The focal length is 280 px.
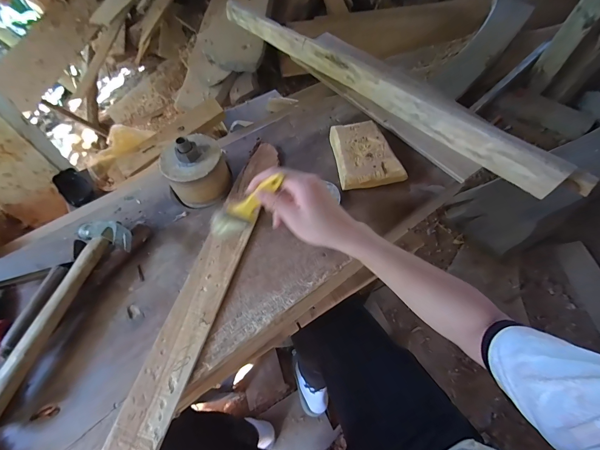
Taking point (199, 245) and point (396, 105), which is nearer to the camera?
point (199, 245)

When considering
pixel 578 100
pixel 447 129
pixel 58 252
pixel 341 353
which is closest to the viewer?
pixel 58 252

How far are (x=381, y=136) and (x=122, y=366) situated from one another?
1.745 feet

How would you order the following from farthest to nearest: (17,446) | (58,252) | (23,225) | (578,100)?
(578,100) > (23,225) > (58,252) > (17,446)

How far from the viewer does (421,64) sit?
1.622 m

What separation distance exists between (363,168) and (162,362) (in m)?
0.408

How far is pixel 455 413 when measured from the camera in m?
0.507

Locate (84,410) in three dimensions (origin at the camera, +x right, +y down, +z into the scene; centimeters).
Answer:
(-27.4, 23.6, 36.0)

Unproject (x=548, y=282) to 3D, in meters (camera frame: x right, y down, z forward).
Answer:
(0.967, 0.226, 1.102)

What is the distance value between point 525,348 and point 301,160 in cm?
42.5

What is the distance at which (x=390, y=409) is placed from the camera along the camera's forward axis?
516 mm

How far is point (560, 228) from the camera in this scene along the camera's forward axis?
3.996ft

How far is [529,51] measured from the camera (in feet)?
5.536

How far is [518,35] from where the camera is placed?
1.736m

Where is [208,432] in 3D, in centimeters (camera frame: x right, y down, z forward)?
(-18.5, 41.9, 57.1)

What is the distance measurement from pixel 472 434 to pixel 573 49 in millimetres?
1918

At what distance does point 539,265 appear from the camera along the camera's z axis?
1.116 meters

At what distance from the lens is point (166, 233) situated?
47.3 cm

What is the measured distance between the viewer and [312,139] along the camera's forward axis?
0.566 metres

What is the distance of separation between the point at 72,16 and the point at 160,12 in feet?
1.493

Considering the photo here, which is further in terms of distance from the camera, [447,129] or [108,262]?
[447,129]

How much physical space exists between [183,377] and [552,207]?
5.036 ft

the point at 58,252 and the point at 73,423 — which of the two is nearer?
the point at 73,423
